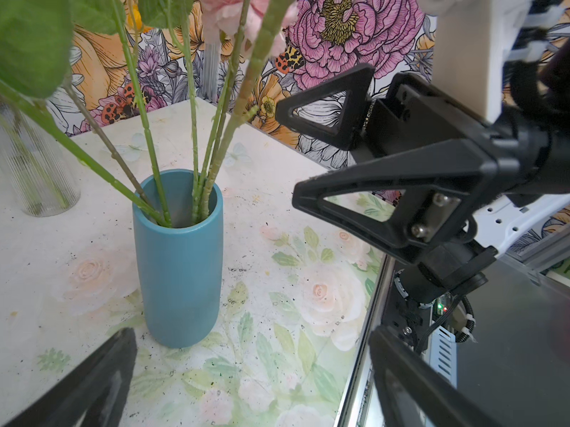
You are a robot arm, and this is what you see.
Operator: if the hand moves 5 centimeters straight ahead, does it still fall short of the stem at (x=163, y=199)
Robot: Yep.
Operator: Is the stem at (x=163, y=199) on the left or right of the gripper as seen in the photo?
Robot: Left.
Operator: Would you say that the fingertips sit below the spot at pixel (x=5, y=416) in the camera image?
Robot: Nope.
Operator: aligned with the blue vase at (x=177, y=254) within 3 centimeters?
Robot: Nope.
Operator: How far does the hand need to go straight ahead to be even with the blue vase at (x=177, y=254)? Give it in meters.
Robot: 0.089 meters.
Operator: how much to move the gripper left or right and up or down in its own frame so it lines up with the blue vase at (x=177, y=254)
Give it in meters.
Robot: Left: 0.060 meters; down: 0.027 meters.
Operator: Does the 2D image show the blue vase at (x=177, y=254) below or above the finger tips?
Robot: Above.
